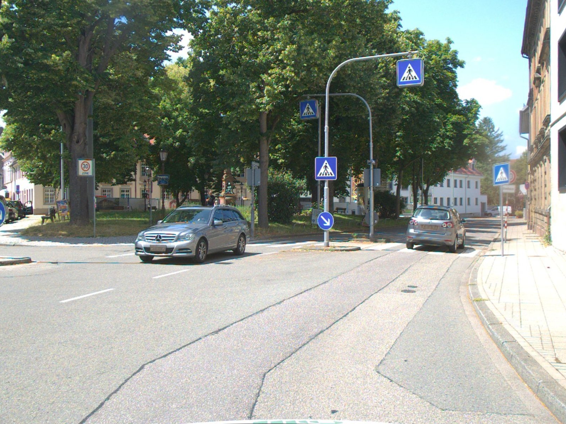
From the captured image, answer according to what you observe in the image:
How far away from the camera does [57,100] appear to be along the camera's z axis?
2431 centimetres

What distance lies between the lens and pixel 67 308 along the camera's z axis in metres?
8.00

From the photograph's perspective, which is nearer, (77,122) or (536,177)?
(77,122)

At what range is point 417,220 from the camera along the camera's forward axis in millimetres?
20276

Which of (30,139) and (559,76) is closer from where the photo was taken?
(559,76)

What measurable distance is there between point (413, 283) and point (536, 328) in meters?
4.68

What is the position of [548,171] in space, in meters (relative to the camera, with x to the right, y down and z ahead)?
(11.80, -1.72, 25.73)

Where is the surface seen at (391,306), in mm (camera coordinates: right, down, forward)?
(1651, 1373, 8724)

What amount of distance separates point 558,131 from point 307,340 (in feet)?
58.8

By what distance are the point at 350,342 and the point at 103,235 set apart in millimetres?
18231

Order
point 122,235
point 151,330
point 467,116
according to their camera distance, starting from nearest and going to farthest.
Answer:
point 151,330
point 122,235
point 467,116

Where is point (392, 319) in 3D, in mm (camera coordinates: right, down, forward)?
(1500, 1414, 7912)

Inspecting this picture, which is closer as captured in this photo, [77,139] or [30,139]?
[77,139]

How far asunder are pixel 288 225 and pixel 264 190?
4.50 metres

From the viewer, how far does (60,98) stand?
76.5 feet

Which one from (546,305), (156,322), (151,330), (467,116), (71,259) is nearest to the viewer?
(151,330)

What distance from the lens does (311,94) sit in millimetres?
25845

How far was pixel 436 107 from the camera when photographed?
4803cm

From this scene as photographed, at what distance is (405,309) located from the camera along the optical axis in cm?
865

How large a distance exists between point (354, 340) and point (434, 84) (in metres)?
43.6

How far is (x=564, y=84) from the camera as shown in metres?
20.4

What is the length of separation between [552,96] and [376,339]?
62.4 ft

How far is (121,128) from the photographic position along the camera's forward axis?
29221 millimetres
